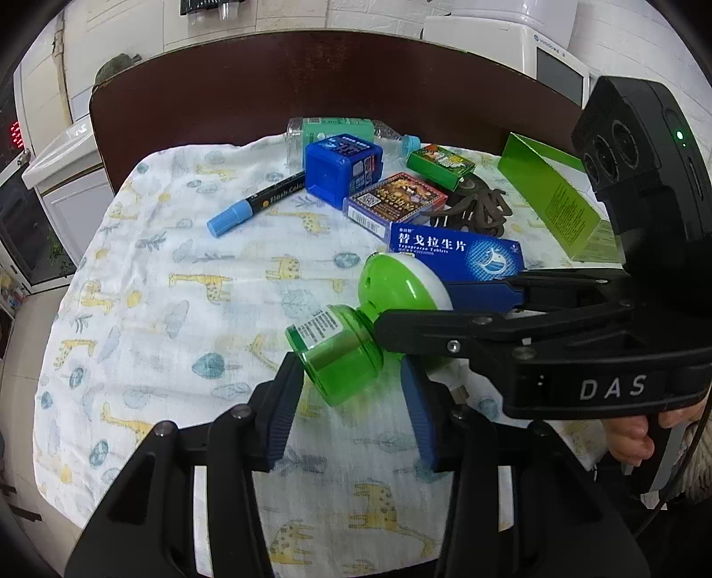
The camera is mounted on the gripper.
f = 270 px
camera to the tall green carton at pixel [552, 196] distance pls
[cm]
~25 cm
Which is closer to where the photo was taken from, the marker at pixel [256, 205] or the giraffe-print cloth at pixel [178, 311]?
The giraffe-print cloth
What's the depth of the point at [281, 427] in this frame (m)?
~0.08 m
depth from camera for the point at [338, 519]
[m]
~0.10 m
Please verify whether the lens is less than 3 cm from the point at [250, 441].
No
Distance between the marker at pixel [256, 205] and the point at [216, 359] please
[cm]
~14 cm
